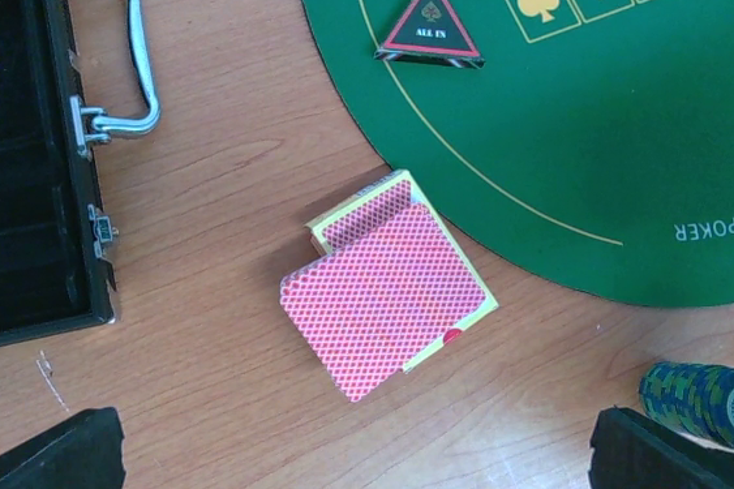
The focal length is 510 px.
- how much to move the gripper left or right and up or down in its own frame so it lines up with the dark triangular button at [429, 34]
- right by 44 millimeters; up by 64 millimeters
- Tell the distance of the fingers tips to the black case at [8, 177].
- 247 millimeters
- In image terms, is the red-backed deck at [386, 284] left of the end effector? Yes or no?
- no
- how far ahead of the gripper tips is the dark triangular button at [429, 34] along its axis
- 267 millimeters
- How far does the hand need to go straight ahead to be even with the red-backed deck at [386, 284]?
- 158 millimeters
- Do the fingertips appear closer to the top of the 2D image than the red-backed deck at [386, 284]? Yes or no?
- no
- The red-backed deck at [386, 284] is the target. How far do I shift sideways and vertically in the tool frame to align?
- right by 15 millimeters; down by 51 millimeters
